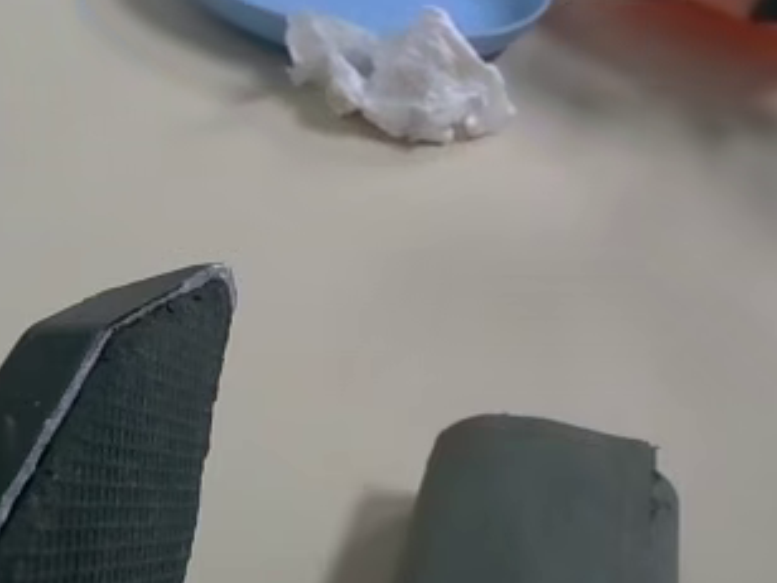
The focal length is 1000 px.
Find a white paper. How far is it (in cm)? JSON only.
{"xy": [420, 82], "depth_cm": 38.6}
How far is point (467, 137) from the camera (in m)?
0.403
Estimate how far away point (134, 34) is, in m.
0.422
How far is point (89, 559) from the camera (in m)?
0.069
